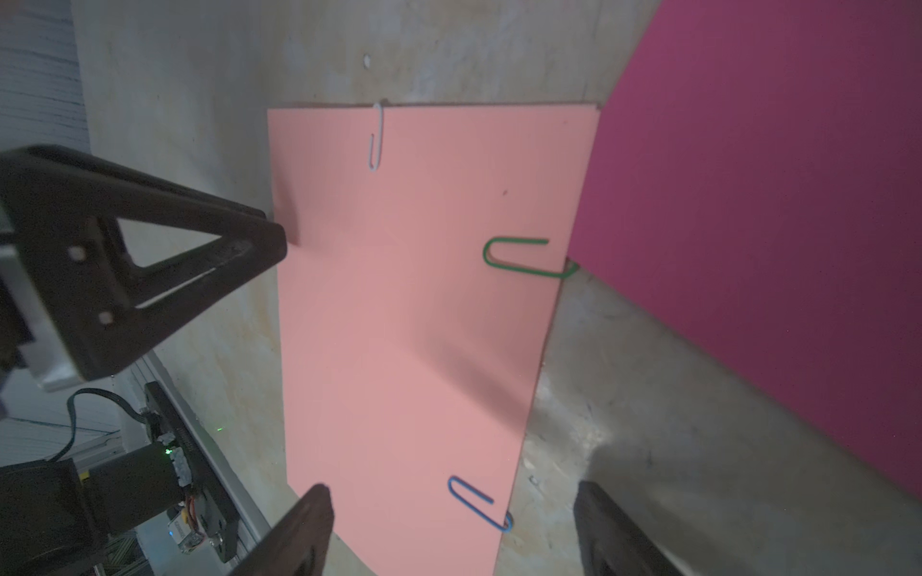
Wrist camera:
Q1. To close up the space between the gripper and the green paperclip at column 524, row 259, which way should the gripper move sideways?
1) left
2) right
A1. 2) right

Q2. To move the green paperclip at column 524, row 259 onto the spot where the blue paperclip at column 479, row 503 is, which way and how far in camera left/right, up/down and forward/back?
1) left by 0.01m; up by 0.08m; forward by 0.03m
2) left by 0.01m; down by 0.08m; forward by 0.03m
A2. 2) left by 0.01m; down by 0.08m; forward by 0.03m

